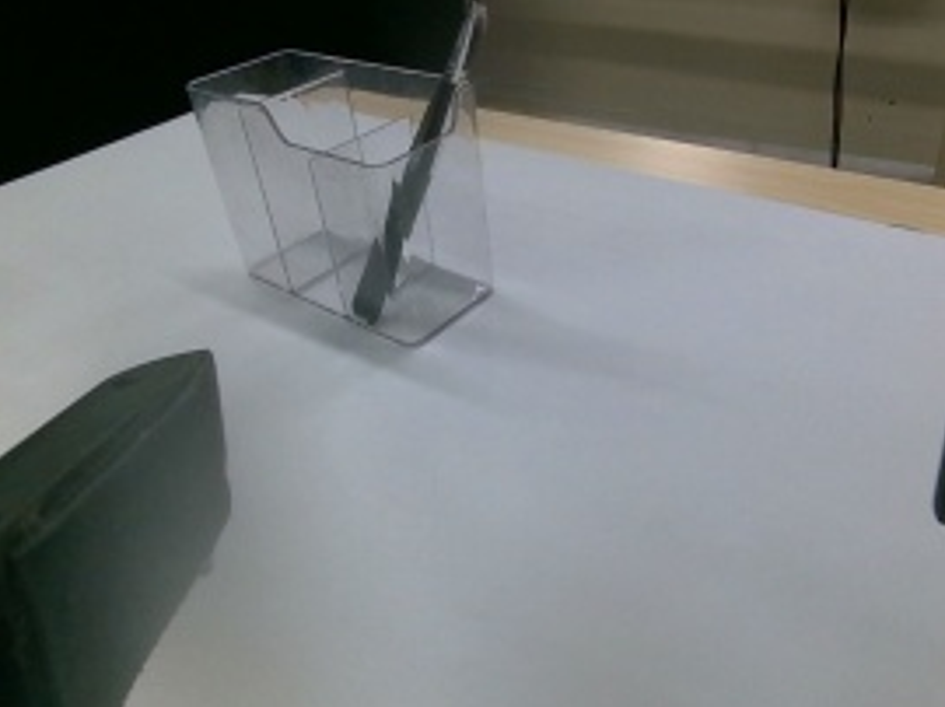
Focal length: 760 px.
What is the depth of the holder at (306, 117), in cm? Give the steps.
Actual size: about 12.7 cm
Opposite edges: (328, 56), (355, 321)
Size in pixels = sqrt((355 - 328)^2 + (321 - 56)^2) = 266 px
Depth = focal length * actual size / size in pixels = 760 * 12.7 / 266 = 36.3 cm
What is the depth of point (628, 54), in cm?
158.7
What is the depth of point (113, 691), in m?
0.067
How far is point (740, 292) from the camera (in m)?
0.345
